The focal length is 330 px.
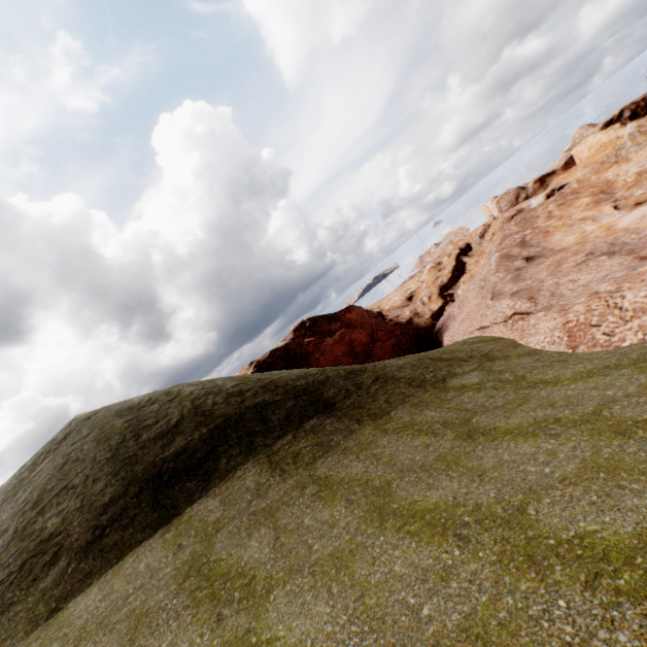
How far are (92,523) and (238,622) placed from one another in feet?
23.8

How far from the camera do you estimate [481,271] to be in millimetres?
29989

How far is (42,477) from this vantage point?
12.6 meters

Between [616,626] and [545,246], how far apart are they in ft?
85.4

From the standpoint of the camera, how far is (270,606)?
17.3 feet

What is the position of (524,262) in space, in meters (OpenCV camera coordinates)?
(14.20, -4.27, 23.27)

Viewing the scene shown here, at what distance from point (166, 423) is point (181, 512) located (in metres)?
4.52

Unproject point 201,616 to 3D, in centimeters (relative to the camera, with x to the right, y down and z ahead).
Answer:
(-218, 525, 584)

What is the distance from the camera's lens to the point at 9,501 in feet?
40.4

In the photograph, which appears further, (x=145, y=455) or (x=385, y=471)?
(x=145, y=455)

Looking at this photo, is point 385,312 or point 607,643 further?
point 385,312

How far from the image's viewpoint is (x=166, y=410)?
14.5 m

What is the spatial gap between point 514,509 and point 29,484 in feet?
54.1

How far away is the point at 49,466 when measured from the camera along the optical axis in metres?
13.0

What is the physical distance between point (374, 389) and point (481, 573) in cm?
944

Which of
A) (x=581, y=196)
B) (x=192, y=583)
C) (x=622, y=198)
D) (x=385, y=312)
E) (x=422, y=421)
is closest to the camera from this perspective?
(x=192, y=583)

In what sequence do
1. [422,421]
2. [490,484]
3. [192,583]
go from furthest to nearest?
[422,421] > [192,583] > [490,484]

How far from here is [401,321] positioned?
3725 cm

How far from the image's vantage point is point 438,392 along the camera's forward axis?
12.1m

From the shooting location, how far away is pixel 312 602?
4.94 metres

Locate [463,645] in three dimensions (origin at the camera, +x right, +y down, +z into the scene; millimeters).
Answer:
(1358, 3136, 3179)

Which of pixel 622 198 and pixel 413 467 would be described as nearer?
pixel 413 467

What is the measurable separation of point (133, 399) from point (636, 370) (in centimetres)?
1915
